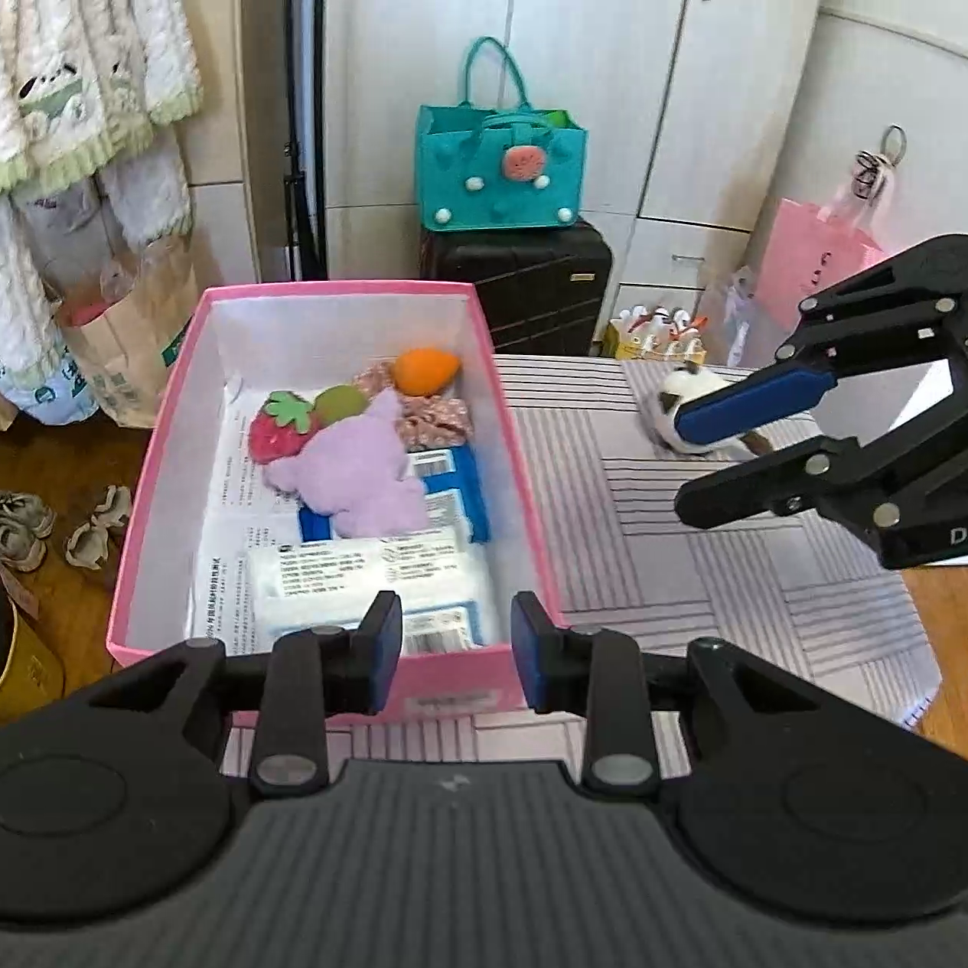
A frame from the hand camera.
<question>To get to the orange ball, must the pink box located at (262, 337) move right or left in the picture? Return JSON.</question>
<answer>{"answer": "right"}</answer>
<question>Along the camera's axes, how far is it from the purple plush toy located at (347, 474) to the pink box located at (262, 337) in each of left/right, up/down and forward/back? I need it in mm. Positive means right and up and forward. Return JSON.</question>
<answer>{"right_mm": -82, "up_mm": 109, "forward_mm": 59}</answer>
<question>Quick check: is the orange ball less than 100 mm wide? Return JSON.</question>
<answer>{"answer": true}</answer>
